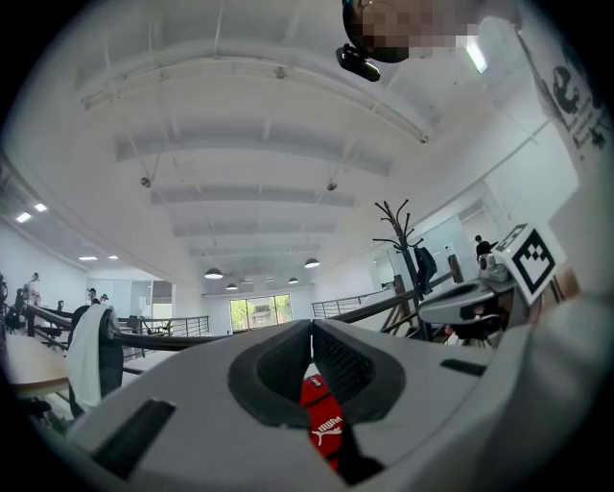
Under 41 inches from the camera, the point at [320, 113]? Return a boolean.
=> False
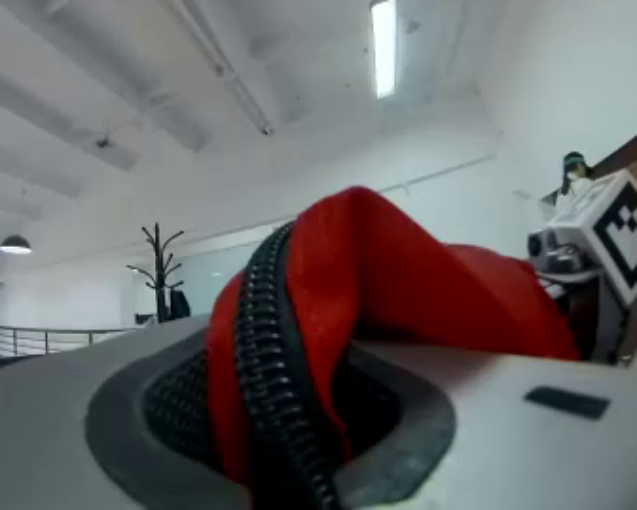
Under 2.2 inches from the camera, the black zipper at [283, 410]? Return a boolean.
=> False
